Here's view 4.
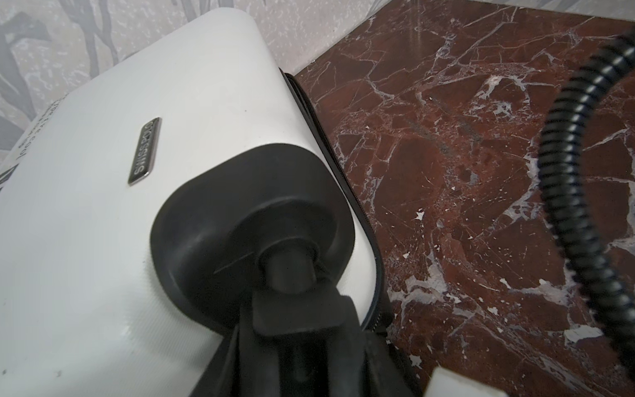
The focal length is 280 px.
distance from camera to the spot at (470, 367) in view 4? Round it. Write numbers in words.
Twenty-five centimetres

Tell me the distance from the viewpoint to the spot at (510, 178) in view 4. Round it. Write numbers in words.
Thirty-three centimetres

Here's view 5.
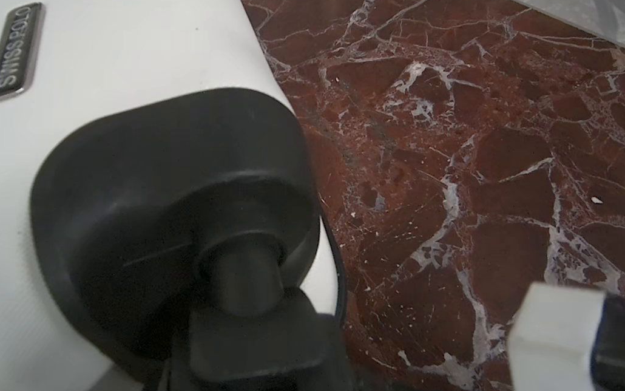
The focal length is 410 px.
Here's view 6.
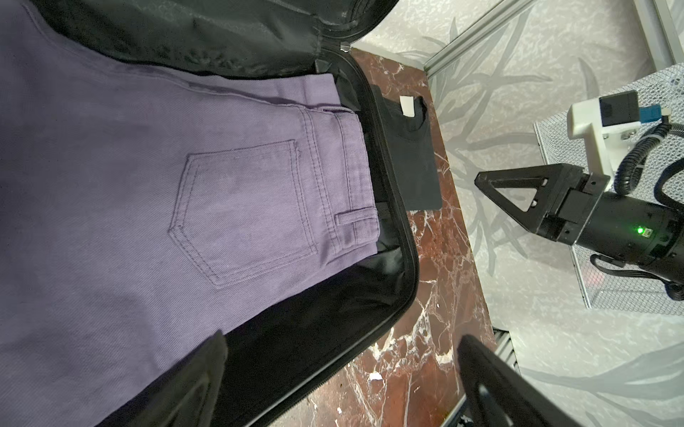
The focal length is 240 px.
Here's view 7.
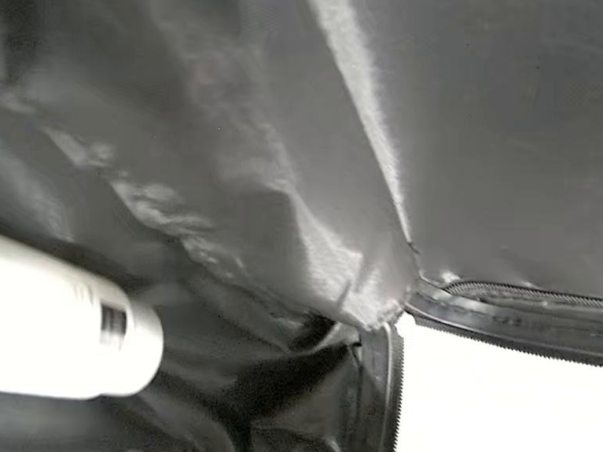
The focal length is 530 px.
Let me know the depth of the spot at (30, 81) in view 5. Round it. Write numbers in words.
Thirteen centimetres

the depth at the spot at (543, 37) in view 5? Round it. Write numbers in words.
Forty-eight centimetres

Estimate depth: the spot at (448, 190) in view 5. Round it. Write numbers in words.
Thirty-seven centimetres

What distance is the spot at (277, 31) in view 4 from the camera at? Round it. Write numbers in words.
Fifty-seven centimetres

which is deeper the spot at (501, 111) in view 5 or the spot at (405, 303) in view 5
The spot at (501, 111) in view 5

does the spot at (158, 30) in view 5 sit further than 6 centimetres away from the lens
Yes

